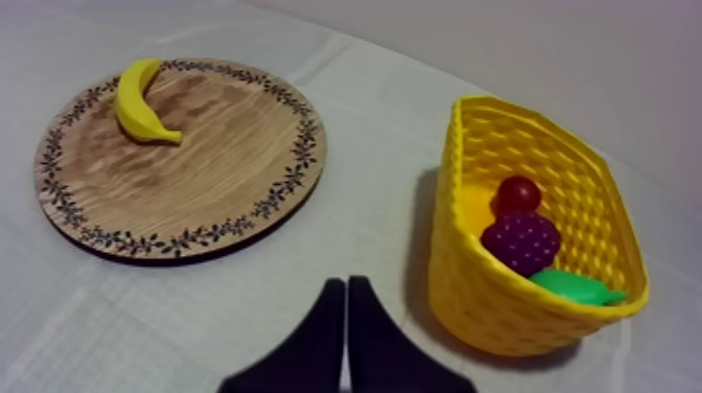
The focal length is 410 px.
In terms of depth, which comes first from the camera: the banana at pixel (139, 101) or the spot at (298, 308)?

The spot at (298, 308)

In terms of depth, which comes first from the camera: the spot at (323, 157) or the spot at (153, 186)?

The spot at (153, 186)

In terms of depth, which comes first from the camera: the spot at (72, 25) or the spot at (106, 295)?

The spot at (106, 295)

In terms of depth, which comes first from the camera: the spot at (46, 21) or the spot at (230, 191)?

The spot at (230, 191)

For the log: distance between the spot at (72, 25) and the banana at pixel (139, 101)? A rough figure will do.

~34 cm

